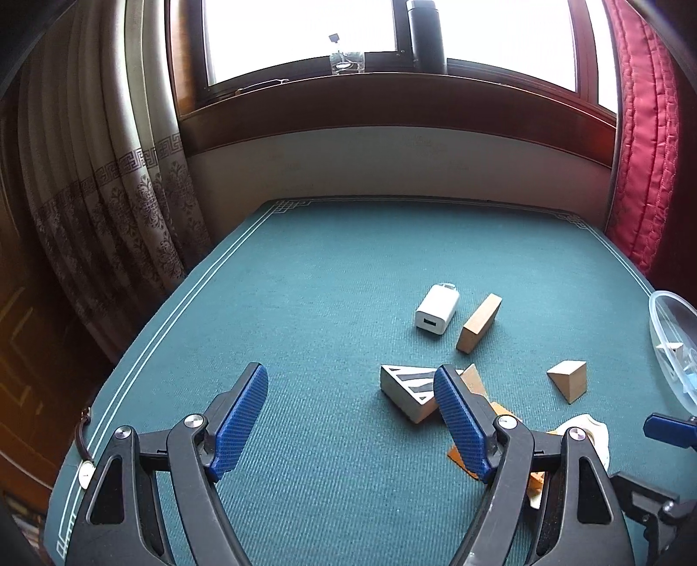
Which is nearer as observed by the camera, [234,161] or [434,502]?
[434,502]

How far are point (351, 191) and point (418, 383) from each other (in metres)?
0.48

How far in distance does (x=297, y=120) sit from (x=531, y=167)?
19.85 inches

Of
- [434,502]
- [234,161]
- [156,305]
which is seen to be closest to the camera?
[434,502]

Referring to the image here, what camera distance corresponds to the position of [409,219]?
1.425 feet

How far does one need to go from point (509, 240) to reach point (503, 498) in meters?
0.41

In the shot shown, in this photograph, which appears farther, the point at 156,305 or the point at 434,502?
the point at 156,305

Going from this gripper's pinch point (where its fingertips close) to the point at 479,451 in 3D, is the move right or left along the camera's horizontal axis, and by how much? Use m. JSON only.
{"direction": "right", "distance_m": 0.039}

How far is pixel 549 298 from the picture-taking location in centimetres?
25.1

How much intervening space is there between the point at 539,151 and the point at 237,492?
69.9 centimetres

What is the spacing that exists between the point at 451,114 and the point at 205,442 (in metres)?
0.57

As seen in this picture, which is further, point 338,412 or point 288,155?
point 288,155

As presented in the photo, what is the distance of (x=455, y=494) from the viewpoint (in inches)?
4.84

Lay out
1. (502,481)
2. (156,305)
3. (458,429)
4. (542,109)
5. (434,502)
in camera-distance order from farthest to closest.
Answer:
(156,305), (542,109), (434,502), (458,429), (502,481)

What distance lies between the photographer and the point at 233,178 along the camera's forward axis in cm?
55.8

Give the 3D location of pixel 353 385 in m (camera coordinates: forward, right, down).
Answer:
(0.198, 0.004, 0.070)

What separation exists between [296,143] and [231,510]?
59.1 centimetres

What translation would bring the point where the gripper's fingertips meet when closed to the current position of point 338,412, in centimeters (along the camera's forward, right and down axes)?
(5.0, -0.7, 5.1)

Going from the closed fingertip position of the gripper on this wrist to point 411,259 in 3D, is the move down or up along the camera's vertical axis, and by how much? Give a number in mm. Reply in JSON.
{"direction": "up", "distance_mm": 80}

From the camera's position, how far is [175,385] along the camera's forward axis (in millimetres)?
201

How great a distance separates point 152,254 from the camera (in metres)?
0.56

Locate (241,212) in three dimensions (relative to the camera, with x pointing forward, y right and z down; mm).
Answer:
(618, -274, -209)

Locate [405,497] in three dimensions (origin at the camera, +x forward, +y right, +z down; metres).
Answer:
(0.127, 0.035, 0.124)

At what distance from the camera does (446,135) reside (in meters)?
0.43

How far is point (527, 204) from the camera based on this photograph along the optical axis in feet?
1.58

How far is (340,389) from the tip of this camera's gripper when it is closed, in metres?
0.08

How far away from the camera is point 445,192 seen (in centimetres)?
51.2
